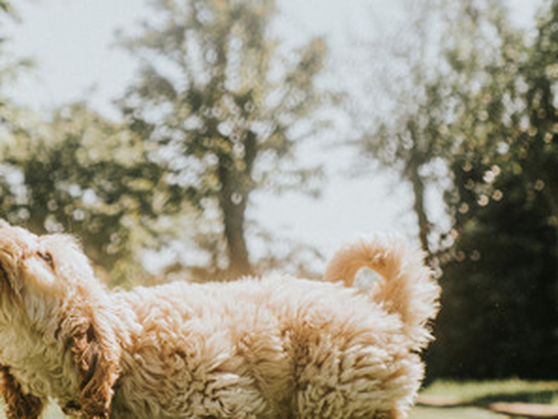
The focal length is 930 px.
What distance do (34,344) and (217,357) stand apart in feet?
2.14

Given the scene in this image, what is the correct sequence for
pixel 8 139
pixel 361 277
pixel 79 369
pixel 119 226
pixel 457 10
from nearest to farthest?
1. pixel 79 369
2. pixel 361 277
3. pixel 8 139
4. pixel 457 10
5. pixel 119 226

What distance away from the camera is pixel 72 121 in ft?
118

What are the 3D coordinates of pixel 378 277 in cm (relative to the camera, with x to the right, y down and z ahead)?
(42, 30, 408)

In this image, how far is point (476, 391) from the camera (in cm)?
1719

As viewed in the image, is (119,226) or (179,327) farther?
(119,226)

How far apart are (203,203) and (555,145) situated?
813 inches

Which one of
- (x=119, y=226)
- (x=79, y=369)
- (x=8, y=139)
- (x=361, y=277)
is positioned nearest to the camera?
(x=79, y=369)

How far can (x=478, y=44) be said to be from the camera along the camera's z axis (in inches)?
872

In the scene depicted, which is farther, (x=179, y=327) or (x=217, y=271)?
(x=217, y=271)

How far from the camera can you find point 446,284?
25.4 m

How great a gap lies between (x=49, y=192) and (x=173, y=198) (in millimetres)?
4803

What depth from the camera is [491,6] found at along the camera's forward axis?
23.1m

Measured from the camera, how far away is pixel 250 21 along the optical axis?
118 feet

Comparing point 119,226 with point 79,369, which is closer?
point 79,369

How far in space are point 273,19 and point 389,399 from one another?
34046 millimetres

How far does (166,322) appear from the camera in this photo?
3398 millimetres

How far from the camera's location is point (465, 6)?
26.0m

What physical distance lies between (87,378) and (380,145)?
2575 centimetres

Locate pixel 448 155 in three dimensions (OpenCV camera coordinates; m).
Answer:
(4.65, -1.50, 26.89)

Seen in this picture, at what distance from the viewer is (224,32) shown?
3596cm

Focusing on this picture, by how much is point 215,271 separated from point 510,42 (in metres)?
20.4

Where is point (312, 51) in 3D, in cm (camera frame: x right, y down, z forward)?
(122, -605, 3649)
